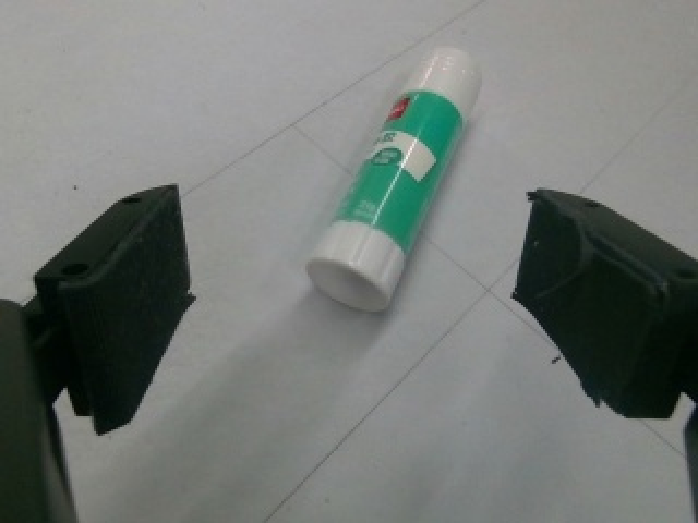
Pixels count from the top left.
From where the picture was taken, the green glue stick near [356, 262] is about 12.4 cm away.
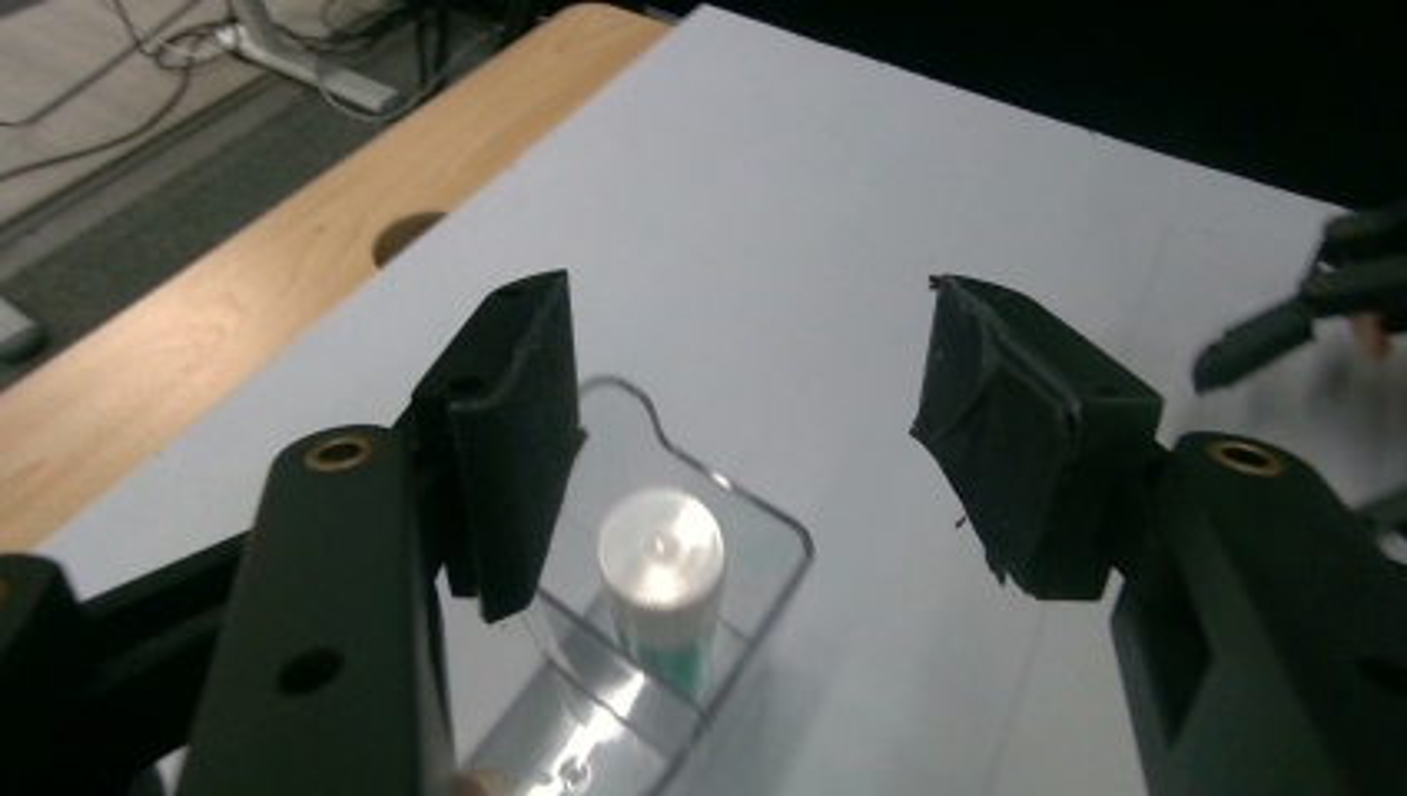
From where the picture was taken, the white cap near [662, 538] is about 13.9 cm away.
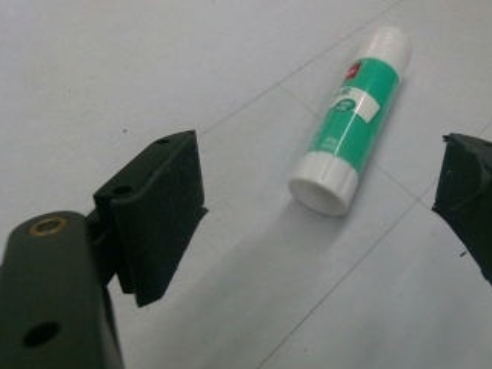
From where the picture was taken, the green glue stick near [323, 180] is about 12.2 cm away.
